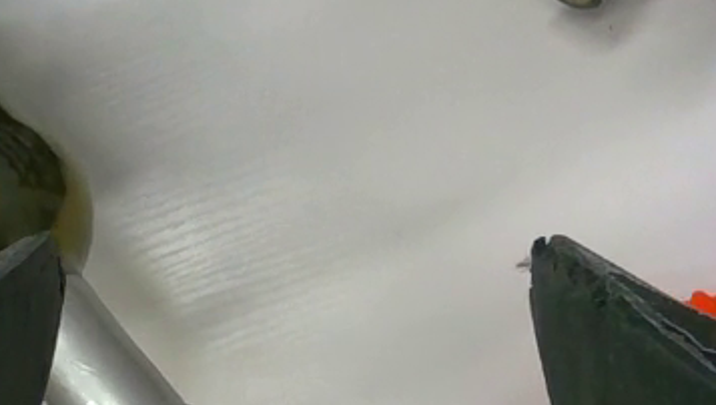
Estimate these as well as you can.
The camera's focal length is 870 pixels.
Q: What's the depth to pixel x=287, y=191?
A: 0.365 m
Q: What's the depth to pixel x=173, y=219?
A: 0.359 m
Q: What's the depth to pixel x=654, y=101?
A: 0.383 m
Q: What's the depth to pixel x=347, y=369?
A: 0.339 m
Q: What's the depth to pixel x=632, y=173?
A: 0.371 m
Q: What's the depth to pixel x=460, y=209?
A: 0.363 m
